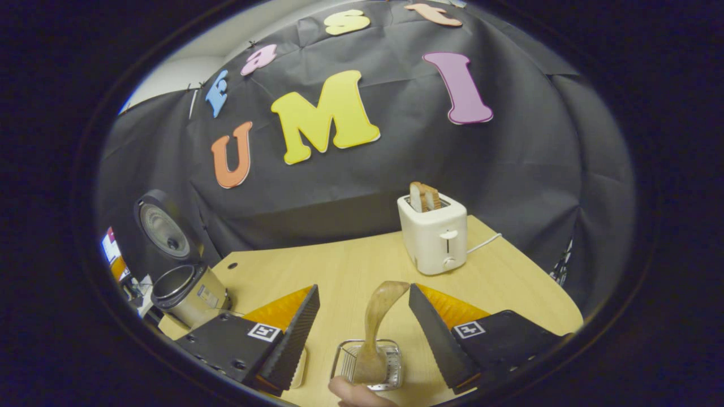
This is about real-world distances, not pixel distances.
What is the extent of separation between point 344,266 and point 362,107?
0.529 m

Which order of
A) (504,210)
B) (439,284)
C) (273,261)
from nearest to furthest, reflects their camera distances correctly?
1. (439,284)
2. (504,210)
3. (273,261)

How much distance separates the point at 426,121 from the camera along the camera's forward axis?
1.440ft

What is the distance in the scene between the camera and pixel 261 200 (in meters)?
0.654

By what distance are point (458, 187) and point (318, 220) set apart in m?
0.485

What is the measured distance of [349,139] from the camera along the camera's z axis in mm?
509

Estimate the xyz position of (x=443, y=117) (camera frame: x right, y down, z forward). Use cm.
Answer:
(23.6, -33.2, 42.2)

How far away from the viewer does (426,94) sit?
1.303ft

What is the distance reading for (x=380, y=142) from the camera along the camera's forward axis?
19.53 inches

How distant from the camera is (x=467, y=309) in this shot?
0.301 ft

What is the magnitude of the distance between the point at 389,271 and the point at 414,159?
0.360 metres

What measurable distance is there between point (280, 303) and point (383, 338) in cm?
23.9

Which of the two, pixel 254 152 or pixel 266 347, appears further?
pixel 254 152

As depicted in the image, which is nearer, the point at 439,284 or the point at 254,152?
the point at 439,284

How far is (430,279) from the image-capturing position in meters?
0.375

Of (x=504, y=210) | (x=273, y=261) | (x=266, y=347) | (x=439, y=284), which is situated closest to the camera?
(x=266, y=347)

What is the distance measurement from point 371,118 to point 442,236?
16.30 inches

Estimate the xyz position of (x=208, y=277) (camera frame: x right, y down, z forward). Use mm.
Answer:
(-394, 171, 337)

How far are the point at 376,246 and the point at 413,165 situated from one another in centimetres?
30.1

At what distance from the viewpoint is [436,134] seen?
452 millimetres

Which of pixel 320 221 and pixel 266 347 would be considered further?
pixel 320 221

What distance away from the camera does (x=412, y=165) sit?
51.0 cm

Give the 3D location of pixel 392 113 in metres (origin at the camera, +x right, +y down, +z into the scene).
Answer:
(0.092, -0.346, 0.451)
